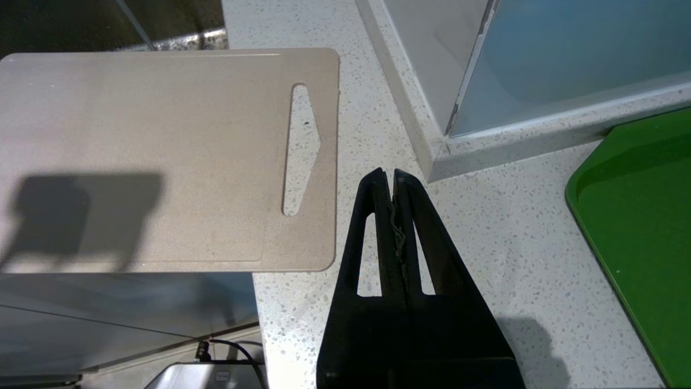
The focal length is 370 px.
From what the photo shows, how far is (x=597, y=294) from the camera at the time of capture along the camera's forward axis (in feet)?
0.981

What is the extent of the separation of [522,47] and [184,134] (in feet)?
1.024

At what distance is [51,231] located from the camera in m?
0.331

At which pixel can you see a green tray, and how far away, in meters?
(660, 228), 0.316 meters

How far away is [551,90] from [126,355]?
47.50 inches

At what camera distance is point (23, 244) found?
0.325 m

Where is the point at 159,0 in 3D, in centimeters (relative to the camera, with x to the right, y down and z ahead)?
(-32.5, -33.9, 65.3)

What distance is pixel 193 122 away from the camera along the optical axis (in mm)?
384

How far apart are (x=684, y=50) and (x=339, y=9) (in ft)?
1.122

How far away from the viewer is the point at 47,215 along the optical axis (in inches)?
13.28

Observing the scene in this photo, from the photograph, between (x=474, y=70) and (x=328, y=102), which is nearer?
(x=474, y=70)

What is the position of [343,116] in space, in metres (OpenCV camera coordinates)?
(-0.002, -0.081, 0.387)

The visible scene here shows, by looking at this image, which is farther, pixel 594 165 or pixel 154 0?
pixel 154 0

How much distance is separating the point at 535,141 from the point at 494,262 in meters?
0.117

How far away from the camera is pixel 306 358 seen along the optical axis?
289 mm

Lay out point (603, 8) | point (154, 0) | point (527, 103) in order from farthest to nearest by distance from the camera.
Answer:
point (154, 0)
point (527, 103)
point (603, 8)

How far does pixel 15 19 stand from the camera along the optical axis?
2.043 ft

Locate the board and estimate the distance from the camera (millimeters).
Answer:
[157, 158], 365 millimeters

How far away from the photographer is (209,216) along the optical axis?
0.339 metres
